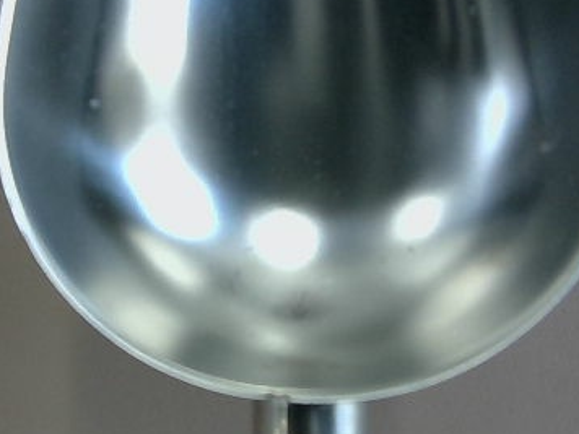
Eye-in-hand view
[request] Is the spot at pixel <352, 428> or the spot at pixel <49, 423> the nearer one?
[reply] The spot at pixel <352, 428>
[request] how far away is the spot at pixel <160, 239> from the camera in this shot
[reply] Approx. 14.0 centimeters
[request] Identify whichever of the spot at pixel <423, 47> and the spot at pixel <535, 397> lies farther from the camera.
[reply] The spot at pixel <535, 397>
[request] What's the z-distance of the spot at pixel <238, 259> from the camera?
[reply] Approx. 14.5 centimeters
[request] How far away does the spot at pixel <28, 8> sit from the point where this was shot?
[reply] Approx. 13.4 centimeters
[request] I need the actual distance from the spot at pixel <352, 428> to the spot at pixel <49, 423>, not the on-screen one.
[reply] Approx. 13.2 centimeters
